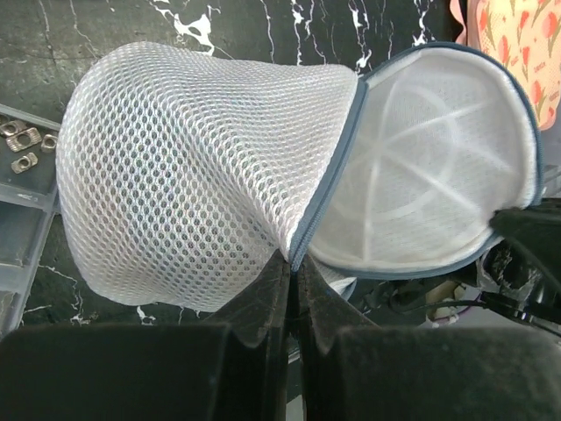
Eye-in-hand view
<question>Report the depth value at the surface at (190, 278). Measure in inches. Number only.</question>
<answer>6.1</answer>
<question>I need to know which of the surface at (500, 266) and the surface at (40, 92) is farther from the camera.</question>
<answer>surface at (500, 266)</answer>
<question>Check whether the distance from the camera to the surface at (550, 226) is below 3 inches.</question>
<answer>Nope</answer>
